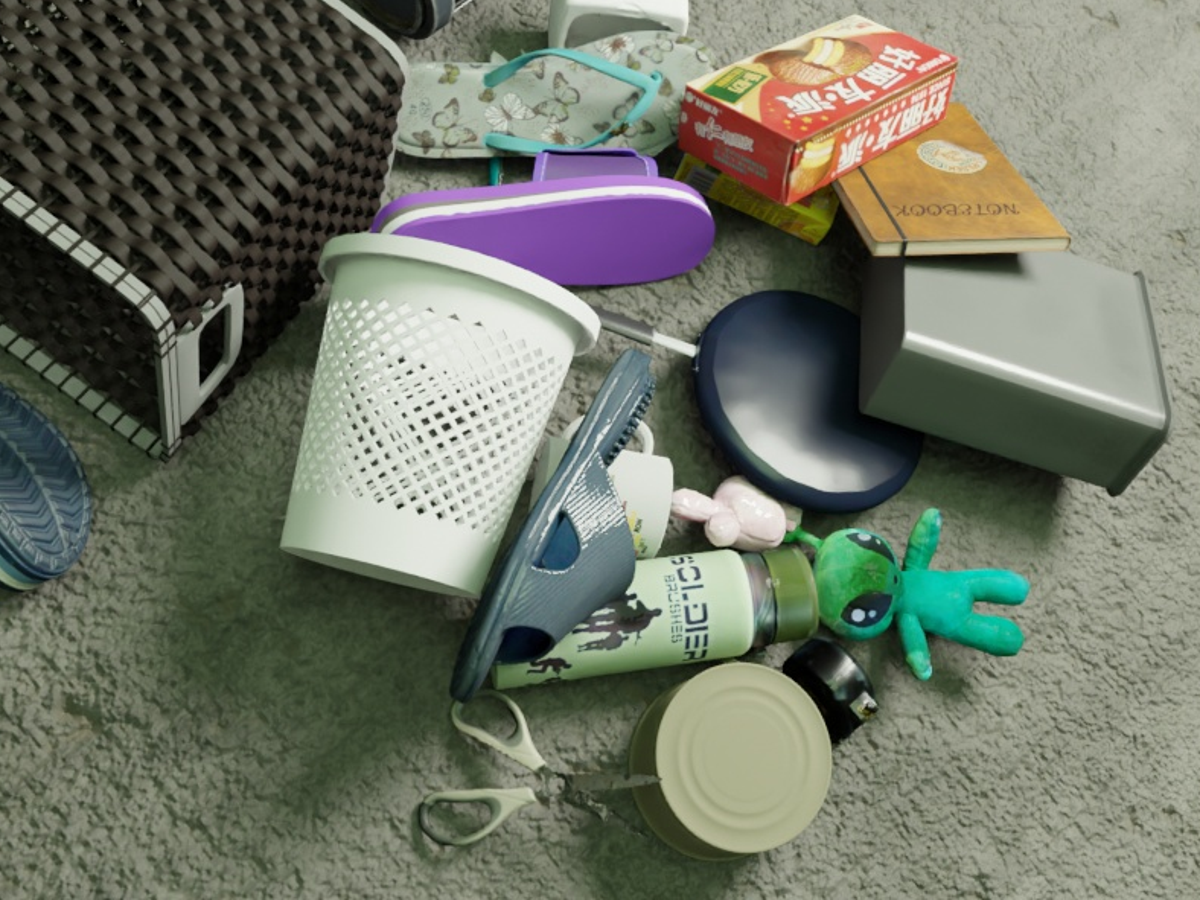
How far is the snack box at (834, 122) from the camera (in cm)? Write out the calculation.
Edge pixels: (700, 161), (953, 55)
Physical size across the line of sight ≈ 22.4 cm
Size in the image = √((953 - 700)² + (161 - 55)²) = 274 px
Focal length ≈ 1400 px
Depth = focal length · physical size / size in the image = 1400 · 22.4 / 274 = 114.5 cm
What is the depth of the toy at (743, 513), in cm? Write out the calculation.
Edge pixels: (679, 488), (777, 546)
Physical size across the line of sight ≈ 8.5 cm
Size in the image = √((777 - 679)² + (546 - 488)²) = 114 px
Depth = focal length · physical size / size in the image = 1400 · 8.5 / 114 = 104.4 cm
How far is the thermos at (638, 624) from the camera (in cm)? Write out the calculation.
Edge pixels: (492, 670), (819, 626)
Physical size across the line of sight ≈ 23.1 cm
Size in the image = √((819 - 492)² + (670 - 626)²) = 330 px
Depth = focal length · physical size / size in the image = 1400 · 23.1 / 330 = 98.0 cm
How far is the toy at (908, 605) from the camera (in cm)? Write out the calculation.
Edge pixels: (816, 592), (1029, 592)
Physical size across the line of sight ≈ 16.0 cm
Size in the image = 1029 - 816 = 213 px
Depth = focal length · physical size / size in the image = 1400 · 16.0 / 213 = 105.2 cm
